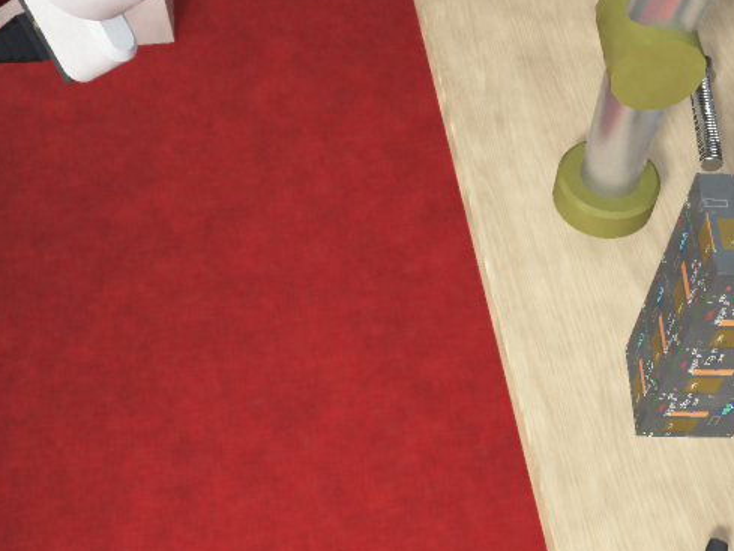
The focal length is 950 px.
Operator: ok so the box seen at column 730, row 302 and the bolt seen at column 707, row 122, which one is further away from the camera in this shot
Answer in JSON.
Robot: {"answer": "bolt"}
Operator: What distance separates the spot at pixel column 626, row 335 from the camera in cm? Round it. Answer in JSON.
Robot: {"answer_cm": 73}
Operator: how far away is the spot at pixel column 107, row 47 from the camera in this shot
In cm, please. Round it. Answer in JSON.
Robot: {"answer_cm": 55}
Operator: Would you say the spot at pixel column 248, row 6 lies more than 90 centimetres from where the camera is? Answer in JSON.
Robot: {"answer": true}
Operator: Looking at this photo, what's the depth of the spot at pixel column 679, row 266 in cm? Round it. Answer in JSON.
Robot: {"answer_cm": 58}
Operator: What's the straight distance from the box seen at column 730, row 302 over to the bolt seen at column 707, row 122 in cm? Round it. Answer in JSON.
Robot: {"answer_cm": 34}
